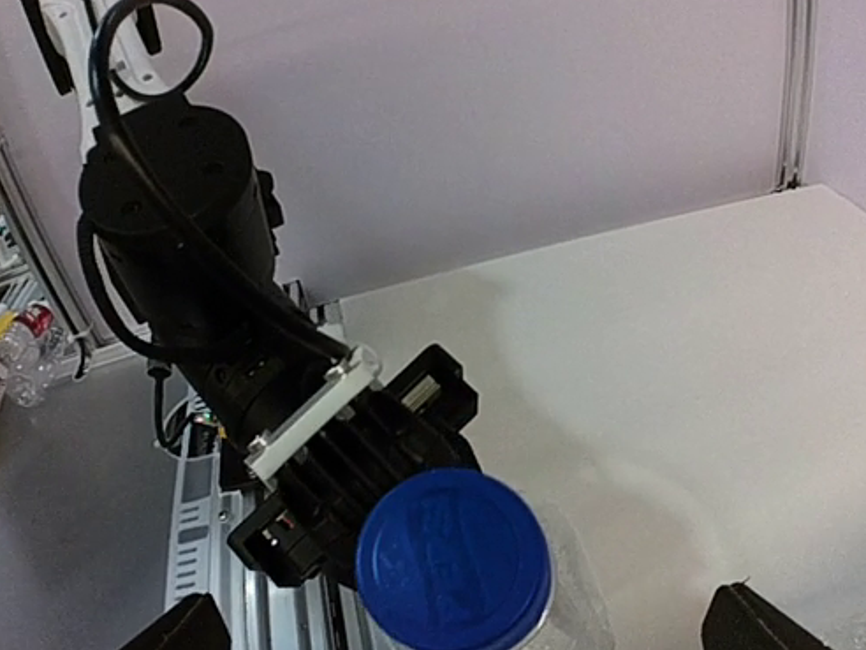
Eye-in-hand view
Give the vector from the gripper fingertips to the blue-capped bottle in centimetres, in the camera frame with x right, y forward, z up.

(0.2, -1.3, 1.6)

